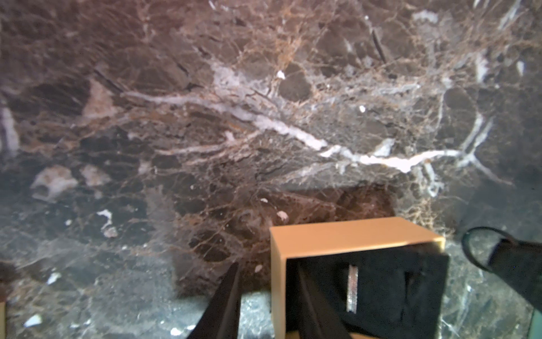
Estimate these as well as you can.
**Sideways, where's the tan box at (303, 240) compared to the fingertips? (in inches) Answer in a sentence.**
The side-to-side move that centers the gripper on the tan box at (303, 240) is 0.7 inches to the right.

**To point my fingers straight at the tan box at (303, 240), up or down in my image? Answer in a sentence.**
In the wrist camera frame, the gripper points at the tan box at (303, 240) by going up.

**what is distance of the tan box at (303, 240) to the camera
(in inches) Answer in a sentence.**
The range from the camera to the tan box at (303, 240) is 3.4 inches.

